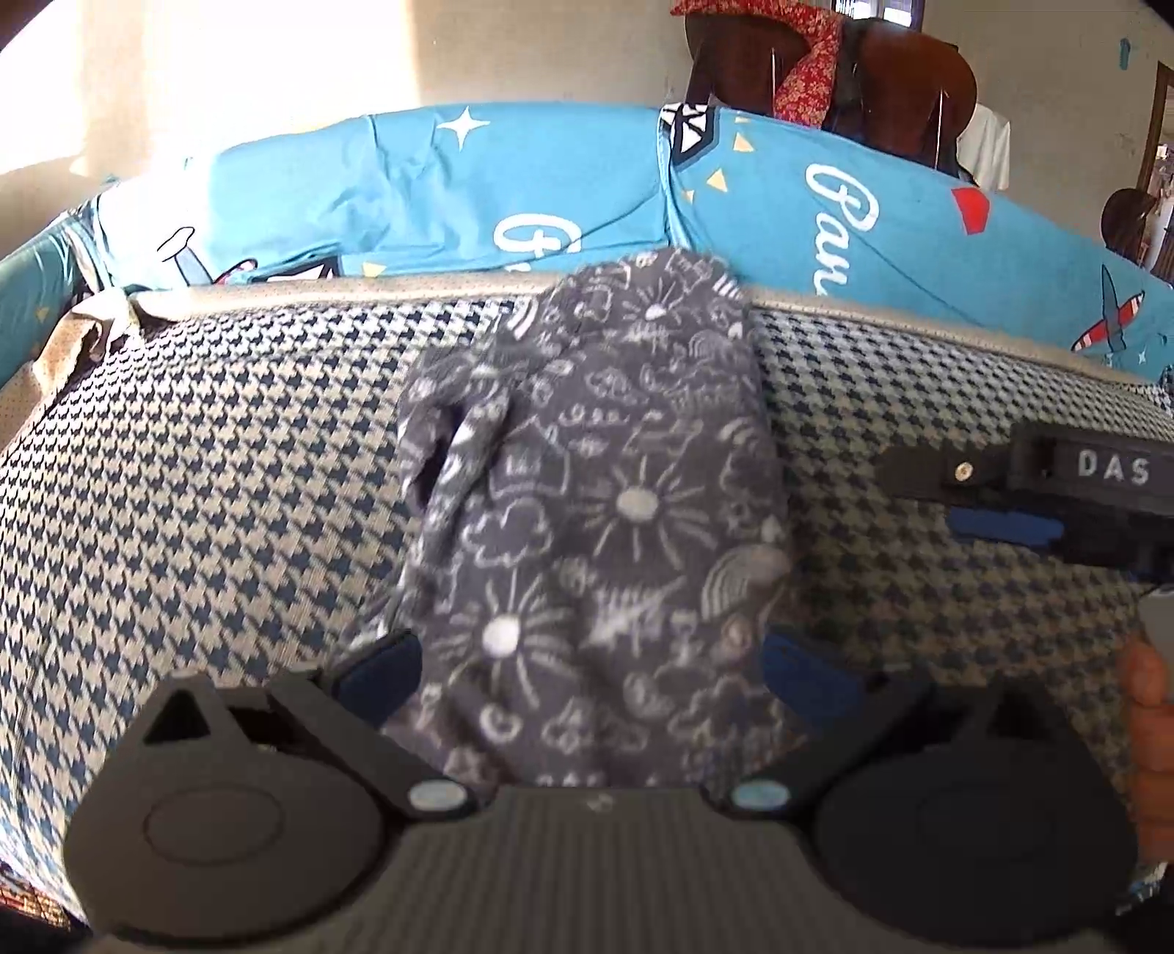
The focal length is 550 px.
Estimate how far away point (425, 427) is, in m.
0.222
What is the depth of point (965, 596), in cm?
25.5
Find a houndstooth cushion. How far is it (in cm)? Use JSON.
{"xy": [202, 508], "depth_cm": 26.9}
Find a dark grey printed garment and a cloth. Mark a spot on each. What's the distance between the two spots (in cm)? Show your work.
Dark grey printed garment: at (596, 564), depth ≈ 21.2 cm
Cloth: at (805, 91), depth ≈ 89.0 cm
Difference in the image plane ≈ 104.8 cm
Depth difference = 89.0 − 21.2 = 67.8 cm
Total distance = √(difference in the image plane² + depth difference²) = √(104.8² + 67.8²) = 124.8 cm
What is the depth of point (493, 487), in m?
0.237
